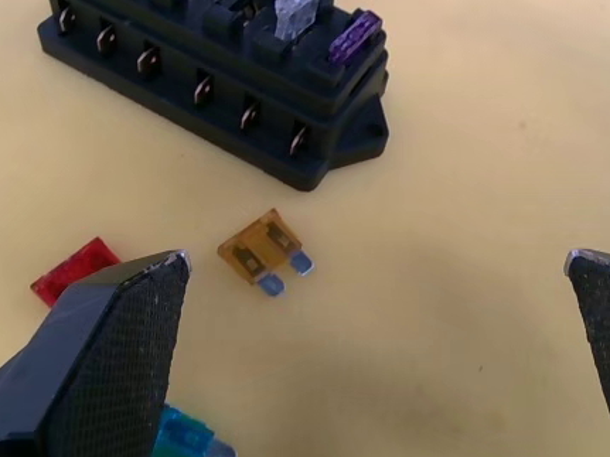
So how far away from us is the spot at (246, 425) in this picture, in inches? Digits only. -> 4.7
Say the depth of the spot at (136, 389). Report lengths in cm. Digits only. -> 7.8
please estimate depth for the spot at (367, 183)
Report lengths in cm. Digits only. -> 16.1
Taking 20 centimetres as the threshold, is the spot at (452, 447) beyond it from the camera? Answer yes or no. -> no
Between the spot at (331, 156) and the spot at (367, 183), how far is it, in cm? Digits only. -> 1.4
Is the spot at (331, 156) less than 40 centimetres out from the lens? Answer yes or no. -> yes
